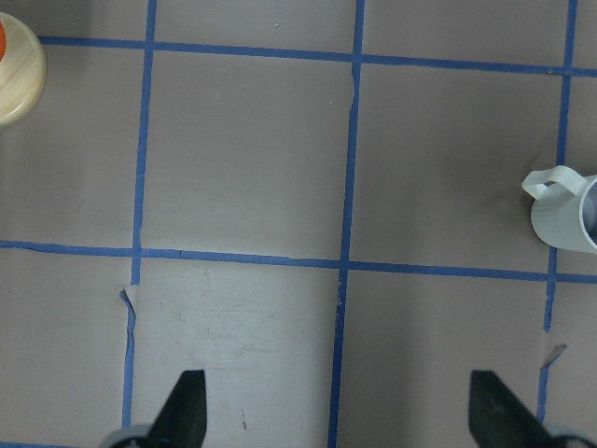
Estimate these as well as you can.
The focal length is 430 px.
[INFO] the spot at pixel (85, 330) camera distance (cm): 49.6
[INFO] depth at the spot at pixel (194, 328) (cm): 49.6
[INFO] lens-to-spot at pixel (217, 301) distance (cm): 49.6
